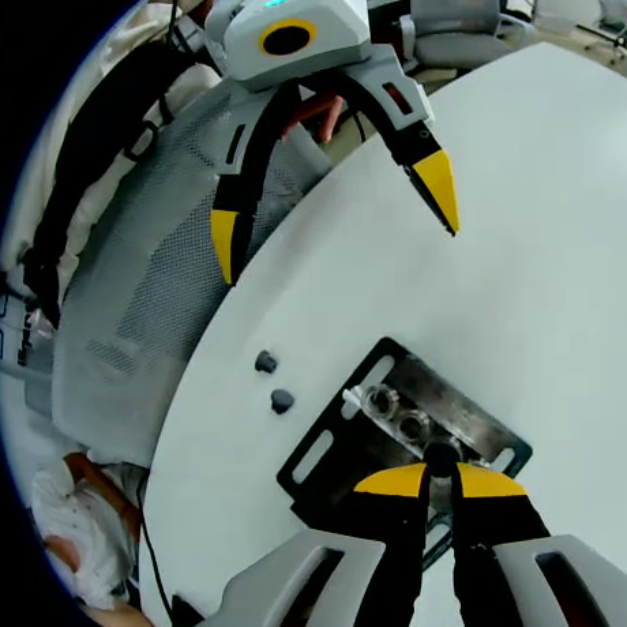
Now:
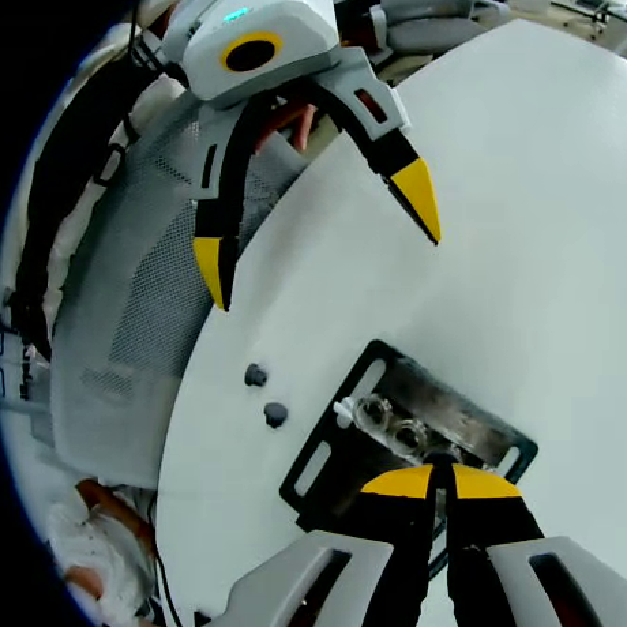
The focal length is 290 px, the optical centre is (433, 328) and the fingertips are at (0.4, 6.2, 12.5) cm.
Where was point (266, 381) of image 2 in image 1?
[275, 367]
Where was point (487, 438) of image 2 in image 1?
[486, 434]
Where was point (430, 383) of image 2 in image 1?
[435, 379]
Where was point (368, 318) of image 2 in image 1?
[376, 317]
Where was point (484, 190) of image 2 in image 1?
[498, 198]
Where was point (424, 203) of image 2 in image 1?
[444, 194]
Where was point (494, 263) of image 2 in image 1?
[502, 269]
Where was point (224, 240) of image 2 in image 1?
[240, 216]
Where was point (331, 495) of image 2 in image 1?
[330, 482]
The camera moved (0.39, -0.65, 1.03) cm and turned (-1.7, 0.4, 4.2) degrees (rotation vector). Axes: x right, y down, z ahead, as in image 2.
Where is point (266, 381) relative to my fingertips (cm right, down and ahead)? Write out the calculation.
In image 1: (275, 367)
Lens distortion: large, but it has little effect on this depth
Corrected for the turn = (275, 367) rotated by (1.7, -0.4, -4.2) degrees = (276, 370)
Shift in y = 370 − 381 = -11 px
Pixels from centre = 370 − 328 = 42 px
Depth = (focal length × move down − pixels from centre × move ahead) ÷ shift = (290 × (-0.65) − 42 × 1.03) ÷ (-11) = (-188.5 − 43.26) ÷ (-11) = -231.76 ÷ (-11) = 21.1 cm
Right of the camera ≈ -14.1 cm
Down from the camera ≈ 4.4 cm
From the fingertips = (right, down, depth) − fingertips = (-14.1, 4.4, 21.1) − (0.4, 6.2, 12.5) = (-14.5, -1.8, 8.6) cm
If I closed now, would that point be between the fingertips? no
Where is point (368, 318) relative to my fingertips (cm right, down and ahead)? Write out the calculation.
In image 1: (376, 317)
Lens distortion: small
Corrected for the turn = (376, 317) rotated by (1.7, -0.4, -4.2) degrees = (373, 313)
Shift in x = 373 − 368 = 5 px, too small to triangulate
Estimated depth ≈ 20.7 cm
Right of the camera = (x − centre x) × depth ÷ focal length = (368 − 433) × 20.7 ÷ 290 = -4.6 cm
Down from the camera = (y − centre y) × depth ÷ focal length = (318 − 328) × 20.7 ÷ 290 = -0.7 cm
From the fingertips = (right, down, depth) − fingertips = (-4.6, -0.7, 20.7) − (0.4, 6.2, 12.5) = (-5.0, -6.9, 8.2) cm
If I closed now, would that point be between the fingertips? no
